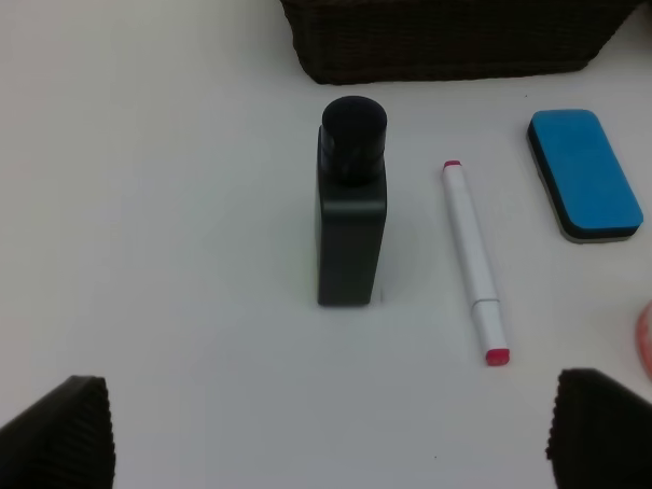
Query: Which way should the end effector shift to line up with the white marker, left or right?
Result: right
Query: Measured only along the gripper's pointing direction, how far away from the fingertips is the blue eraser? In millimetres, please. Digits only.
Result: 338
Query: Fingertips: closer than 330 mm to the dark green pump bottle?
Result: Yep
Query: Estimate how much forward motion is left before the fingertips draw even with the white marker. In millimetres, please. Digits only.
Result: 277
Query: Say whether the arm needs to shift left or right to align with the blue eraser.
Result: right
